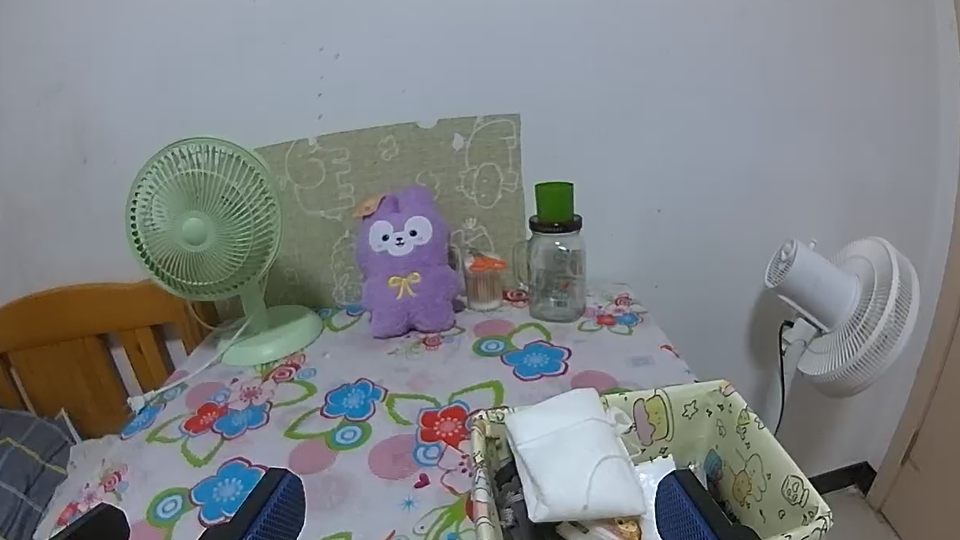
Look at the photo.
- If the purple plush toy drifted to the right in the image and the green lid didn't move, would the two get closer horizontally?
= yes
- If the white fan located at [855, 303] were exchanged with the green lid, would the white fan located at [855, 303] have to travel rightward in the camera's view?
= no
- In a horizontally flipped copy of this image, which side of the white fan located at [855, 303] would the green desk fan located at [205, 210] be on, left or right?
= right
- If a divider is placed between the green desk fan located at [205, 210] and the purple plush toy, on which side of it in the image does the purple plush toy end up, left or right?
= right
